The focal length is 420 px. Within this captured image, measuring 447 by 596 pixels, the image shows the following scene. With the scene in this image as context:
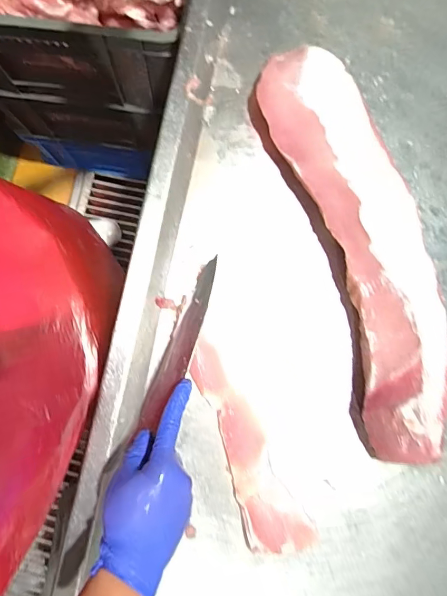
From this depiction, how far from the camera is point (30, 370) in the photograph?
1.049ft

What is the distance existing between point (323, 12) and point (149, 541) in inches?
26.32

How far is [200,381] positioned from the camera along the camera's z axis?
1.698ft

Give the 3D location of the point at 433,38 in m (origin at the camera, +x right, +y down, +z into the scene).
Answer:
(0.291, -0.363, 0.579)

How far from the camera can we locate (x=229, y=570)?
0.510 metres

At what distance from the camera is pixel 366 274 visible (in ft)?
1.642

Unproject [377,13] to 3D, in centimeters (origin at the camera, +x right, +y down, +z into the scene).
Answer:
(21.5, -40.0, 57.0)

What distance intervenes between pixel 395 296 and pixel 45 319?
0.368m

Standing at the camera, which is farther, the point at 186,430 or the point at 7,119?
the point at 7,119

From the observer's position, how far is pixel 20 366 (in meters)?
0.307

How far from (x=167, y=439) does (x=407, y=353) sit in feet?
0.883

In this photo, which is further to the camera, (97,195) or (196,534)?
(97,195)

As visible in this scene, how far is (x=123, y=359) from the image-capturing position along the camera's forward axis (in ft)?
1.630

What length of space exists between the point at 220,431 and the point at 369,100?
1.542 ft

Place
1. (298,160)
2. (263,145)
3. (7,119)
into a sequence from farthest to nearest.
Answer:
(7,119)
(263,145)
(298,160)

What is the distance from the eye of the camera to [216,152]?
536 millimetres

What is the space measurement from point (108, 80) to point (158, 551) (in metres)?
0.768

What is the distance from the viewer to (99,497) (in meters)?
0.494

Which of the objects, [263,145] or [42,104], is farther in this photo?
[42,104]

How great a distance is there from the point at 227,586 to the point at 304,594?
3.23 inches

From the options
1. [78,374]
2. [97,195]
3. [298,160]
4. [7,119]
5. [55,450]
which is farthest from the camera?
[97,195]

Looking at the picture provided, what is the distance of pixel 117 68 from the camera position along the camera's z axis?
2.389ft

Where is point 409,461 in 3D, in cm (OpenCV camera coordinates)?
(19.4, 16.9, 50.0)
